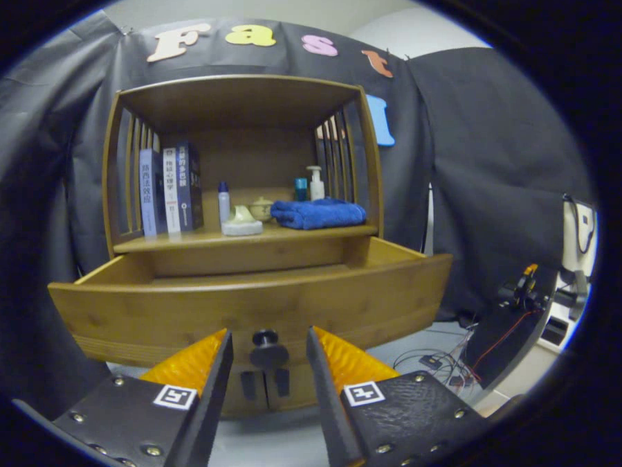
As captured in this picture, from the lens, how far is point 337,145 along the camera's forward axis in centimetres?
64.0

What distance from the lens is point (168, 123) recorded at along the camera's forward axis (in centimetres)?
51.5

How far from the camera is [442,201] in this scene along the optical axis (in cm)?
114.6

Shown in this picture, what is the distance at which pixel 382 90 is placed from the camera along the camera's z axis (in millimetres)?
940

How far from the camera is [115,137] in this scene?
28.0 cm

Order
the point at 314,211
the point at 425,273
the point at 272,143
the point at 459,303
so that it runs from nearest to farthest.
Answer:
the point at 425,273
the point at 314,211
the point at 272,143
the point at 459,303

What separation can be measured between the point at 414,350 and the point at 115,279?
1195 millimetres

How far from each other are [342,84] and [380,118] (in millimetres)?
595

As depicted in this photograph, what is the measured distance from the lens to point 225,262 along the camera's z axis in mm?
488

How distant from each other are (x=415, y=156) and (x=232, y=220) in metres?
0.994

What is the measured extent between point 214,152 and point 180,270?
469 mm

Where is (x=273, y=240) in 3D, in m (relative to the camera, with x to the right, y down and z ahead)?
(-0.066, 0.013, 0.402)

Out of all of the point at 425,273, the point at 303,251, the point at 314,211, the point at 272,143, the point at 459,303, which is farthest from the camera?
the point at 459,303

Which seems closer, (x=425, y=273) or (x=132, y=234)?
(x=425, y=273)

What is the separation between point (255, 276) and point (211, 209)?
1.112 feet

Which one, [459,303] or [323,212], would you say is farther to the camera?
[459,303]

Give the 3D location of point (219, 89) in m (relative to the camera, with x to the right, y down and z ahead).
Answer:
(-0.190, -0.395, 0.397)

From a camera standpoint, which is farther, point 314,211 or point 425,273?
point 314,211

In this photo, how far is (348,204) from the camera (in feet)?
1.767

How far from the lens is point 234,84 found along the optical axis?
1.262 feet

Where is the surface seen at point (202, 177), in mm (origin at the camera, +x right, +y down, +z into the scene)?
(-348, -217, 664)

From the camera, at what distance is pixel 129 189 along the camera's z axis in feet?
1.238

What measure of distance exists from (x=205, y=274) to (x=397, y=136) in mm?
1069
